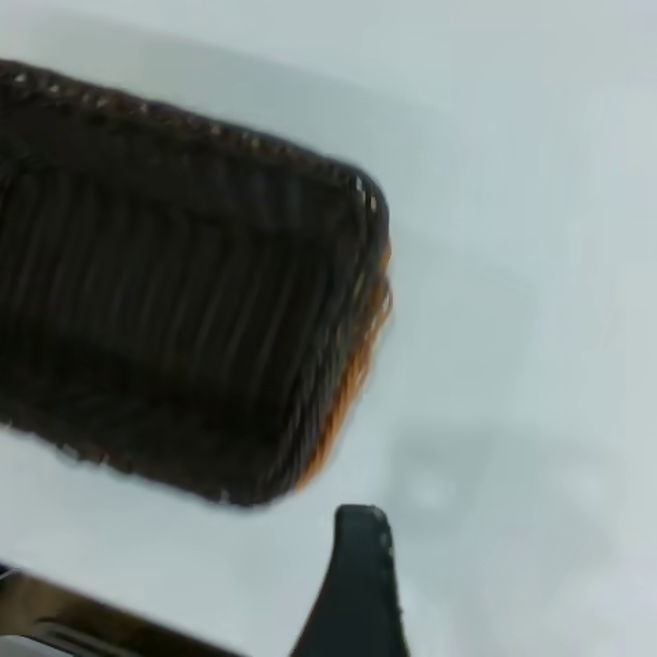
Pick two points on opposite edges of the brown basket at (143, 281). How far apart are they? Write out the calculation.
Physical size ~ 20.2 cm
Edges: (59, 445), (165, 105)
Apparent size = sqrt((165 - 59)**2 + (445 - 105)**2) = 356 px
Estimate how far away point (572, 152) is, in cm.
55.9
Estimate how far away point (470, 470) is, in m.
0.552
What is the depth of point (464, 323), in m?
0.559
